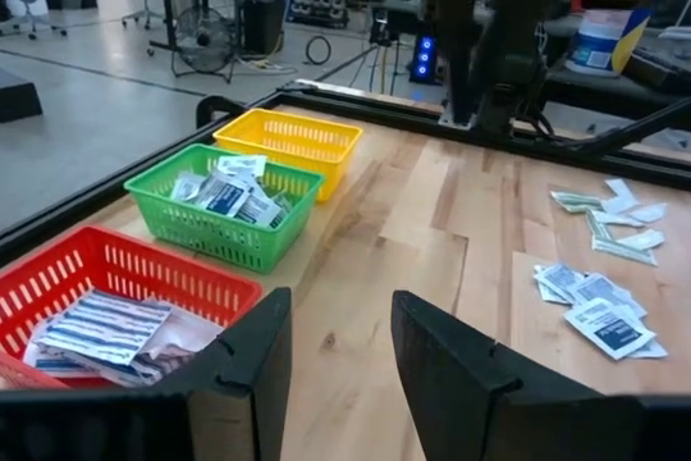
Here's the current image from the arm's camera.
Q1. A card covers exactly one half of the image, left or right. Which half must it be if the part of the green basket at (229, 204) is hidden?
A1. left

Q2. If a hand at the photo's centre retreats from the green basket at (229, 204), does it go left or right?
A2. right

